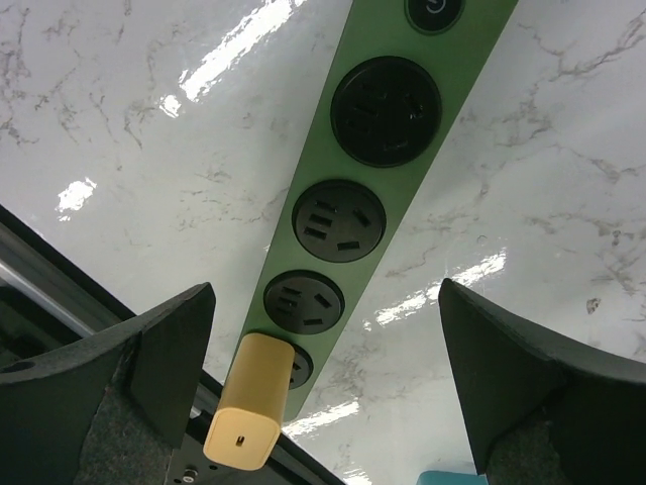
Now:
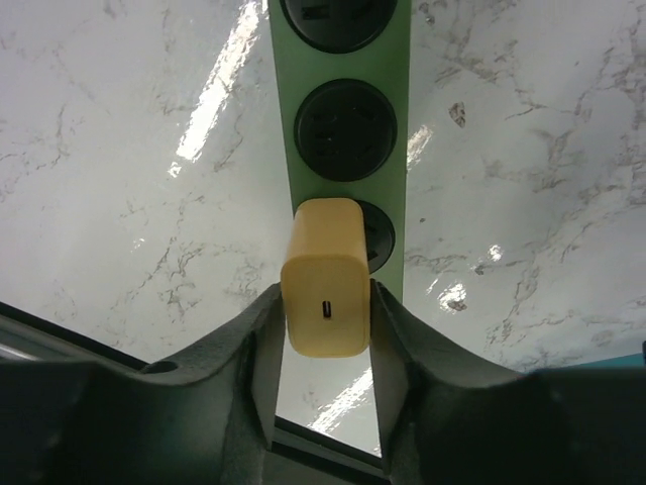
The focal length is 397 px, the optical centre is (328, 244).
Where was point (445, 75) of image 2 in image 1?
[601, 279]
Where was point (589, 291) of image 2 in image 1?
hidden
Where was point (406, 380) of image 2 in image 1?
on the gripper
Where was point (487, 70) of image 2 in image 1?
[630, 286]
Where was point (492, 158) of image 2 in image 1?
[595, 339]
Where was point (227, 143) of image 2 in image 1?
[409, 262]
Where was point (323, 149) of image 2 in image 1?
moved
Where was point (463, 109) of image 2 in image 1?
[598, 303]
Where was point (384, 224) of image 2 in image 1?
moved
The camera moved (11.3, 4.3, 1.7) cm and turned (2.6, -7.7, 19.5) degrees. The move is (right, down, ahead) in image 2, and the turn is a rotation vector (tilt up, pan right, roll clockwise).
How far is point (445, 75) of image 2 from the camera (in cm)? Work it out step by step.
In image 1: (601, 279)
Lens distortion: small
Without the rotation = (601, 279) rotated by (-2.6, 7.7, -19.5) degrees = (686, 188)
Shift in x = 686 - 445 = 241 px
Pixels from centre = 686 - 328 = 358 px
Depth = (focal length · move right - pixels from centre · move ahead) / shift = (397 · 11.3 - 358 · 1.7) / 241 = (4486.1 - 608.6) / 241 = 3877.5 / 241 = 16.1 cm
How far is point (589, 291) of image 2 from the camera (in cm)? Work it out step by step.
In image 1: hidden, so can't triangulate
Depth by eye ≈ 21.3 cm
